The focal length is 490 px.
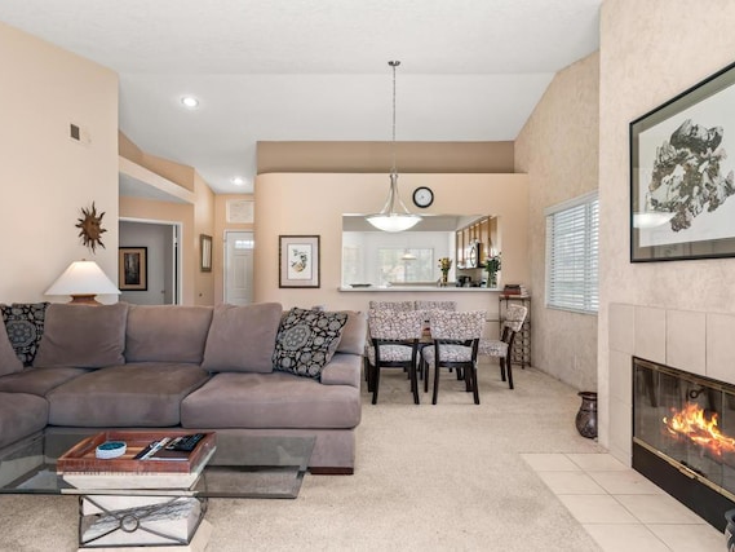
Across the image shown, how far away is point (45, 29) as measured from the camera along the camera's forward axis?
3.92m

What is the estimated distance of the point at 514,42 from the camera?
13.8 ft

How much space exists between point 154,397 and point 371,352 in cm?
225

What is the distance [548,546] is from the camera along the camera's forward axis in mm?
2019

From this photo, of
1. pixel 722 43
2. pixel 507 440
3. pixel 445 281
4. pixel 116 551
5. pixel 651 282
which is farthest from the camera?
pixel 445 281

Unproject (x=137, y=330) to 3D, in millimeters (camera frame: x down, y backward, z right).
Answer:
(382, -3448, -1621)

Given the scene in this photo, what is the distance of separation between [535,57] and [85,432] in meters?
4.61

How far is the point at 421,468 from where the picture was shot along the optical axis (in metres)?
2.82

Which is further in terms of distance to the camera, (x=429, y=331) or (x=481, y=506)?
(x=429, y=331)

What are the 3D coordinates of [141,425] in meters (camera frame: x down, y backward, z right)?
(0.81, -2.66, -1.23)

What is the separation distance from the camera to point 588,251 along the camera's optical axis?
16.0 ft

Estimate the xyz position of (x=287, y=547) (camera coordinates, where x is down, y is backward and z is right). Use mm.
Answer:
(1096, -1980, -324)

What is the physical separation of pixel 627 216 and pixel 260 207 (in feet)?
15.6

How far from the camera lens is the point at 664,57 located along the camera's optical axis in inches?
104

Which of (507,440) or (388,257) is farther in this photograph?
(388,257)

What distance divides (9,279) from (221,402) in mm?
2393

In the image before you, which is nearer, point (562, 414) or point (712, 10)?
point (712, 10)

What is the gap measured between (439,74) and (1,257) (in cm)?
426

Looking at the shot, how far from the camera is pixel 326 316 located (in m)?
3.29

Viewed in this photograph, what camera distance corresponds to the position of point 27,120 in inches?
156

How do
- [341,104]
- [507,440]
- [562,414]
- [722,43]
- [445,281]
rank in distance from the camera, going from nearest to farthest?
[722,43] < [507,440] < [562,414] < [341,104] < [445,281]

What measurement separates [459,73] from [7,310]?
4359mm

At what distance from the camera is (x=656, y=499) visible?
2484 mm
